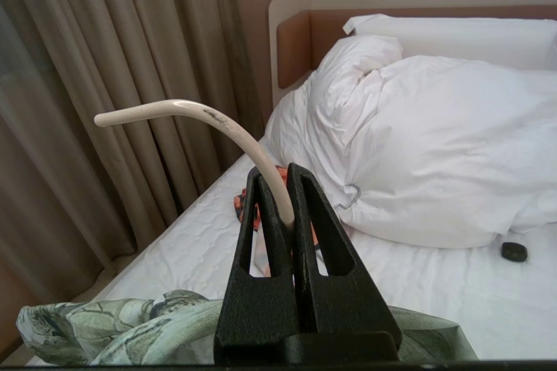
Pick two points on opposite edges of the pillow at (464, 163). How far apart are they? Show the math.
Real size ≈ 55.2 cm
Endpoints: (458, 247), (473, 61)
Size in the image = sqrt((473 - 458)^2 + (247 - 61)^2) = 187 px
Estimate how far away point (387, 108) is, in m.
0.974
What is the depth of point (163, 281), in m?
1.015
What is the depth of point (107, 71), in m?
1.534
